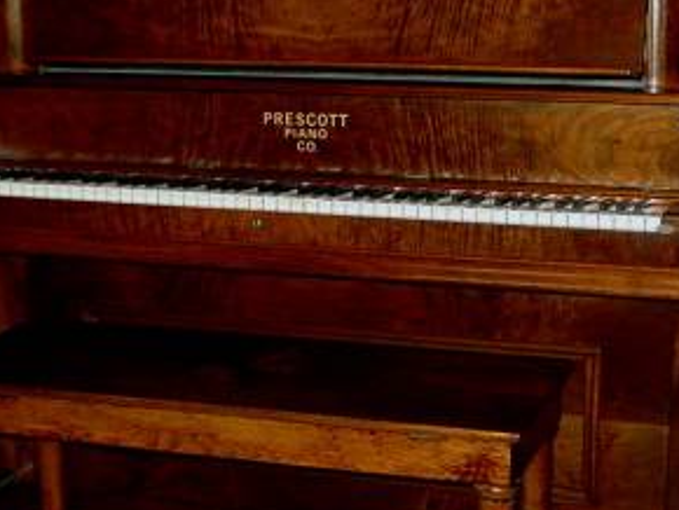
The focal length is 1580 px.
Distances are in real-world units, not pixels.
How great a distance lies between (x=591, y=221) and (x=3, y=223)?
1.07 m

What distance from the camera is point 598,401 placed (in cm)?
291

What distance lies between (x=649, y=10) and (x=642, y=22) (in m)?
0.02

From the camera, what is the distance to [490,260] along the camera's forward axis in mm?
2562

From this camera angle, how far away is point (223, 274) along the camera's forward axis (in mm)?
3107

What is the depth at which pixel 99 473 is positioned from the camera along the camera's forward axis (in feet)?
10.8

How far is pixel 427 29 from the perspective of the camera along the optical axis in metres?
2.91

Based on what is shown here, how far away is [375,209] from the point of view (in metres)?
2.62

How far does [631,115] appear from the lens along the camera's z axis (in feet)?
8.76

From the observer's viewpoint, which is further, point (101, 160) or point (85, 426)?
point (101, 160)

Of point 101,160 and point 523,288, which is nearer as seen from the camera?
point 523,288

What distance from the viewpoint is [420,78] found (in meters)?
2.91

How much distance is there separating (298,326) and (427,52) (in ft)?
1.94

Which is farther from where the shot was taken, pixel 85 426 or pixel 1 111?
pixel 1 111

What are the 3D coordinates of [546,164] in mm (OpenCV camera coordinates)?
(357, -155, 2718)

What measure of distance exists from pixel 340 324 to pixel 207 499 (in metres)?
0.48

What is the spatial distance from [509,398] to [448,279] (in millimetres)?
238

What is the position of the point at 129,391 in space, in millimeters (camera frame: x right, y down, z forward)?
(-332, 217, 2523)

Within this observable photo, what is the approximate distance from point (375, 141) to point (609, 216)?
503 mm

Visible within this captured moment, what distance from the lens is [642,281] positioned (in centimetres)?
247

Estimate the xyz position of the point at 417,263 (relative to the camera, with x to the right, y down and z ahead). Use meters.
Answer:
(0.13, 0.01, 2.59)
